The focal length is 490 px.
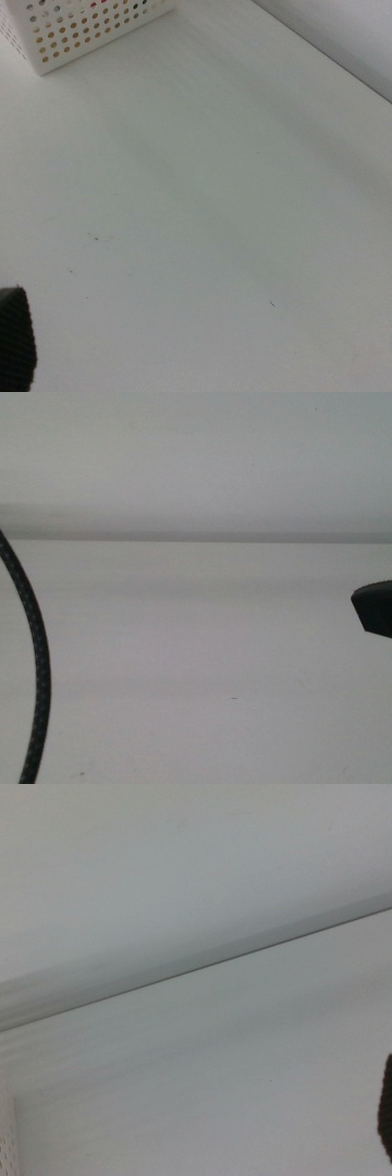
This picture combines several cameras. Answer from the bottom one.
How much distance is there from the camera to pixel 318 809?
1.922 feet

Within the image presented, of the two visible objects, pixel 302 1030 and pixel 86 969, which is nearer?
pixel 302 1030

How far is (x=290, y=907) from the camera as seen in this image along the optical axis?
26.61 inches

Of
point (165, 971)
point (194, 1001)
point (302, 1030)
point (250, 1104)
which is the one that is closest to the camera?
point (250, 1104)

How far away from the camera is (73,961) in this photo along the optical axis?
24.02 inches

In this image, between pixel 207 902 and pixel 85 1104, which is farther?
pixel 207 902

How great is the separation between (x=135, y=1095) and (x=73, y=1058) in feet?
0.304

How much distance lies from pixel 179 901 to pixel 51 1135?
0.307 meters

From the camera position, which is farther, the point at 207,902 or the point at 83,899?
the point at 207,902

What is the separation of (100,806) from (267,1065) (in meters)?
0.316

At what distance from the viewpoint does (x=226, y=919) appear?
2.145ft

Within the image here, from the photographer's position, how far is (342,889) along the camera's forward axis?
684 mm

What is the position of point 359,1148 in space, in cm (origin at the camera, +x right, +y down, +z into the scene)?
(14.8, 15.2, 45.5)

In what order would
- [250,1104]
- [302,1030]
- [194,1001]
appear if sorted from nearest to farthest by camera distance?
[250,1104] → [302,1030] → [194,1001]

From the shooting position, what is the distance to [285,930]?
70.1 cm

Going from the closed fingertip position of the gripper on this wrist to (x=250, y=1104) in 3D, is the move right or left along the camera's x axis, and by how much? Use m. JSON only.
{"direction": "right", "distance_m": 0.057}

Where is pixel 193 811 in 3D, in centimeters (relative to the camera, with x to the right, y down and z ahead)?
(-0.3, -18.1, 53.3)

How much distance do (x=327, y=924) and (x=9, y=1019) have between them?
45.8cm

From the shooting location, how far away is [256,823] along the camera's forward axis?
1.873ft

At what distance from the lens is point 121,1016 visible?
592 mm

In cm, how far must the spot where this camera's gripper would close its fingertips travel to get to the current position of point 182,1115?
39.0

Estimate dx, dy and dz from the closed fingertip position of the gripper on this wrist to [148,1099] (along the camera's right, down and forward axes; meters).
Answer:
(-0.047, 0.095, 0.392)

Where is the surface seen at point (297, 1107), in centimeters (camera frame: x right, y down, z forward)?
(9.9, 12.5, 48.7)

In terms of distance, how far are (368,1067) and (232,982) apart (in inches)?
7.23

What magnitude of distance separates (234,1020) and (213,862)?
0.618ft

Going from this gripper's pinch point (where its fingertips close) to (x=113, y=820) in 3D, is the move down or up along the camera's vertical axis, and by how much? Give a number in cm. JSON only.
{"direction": "up", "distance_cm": 19.3}

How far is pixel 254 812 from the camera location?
0.560m
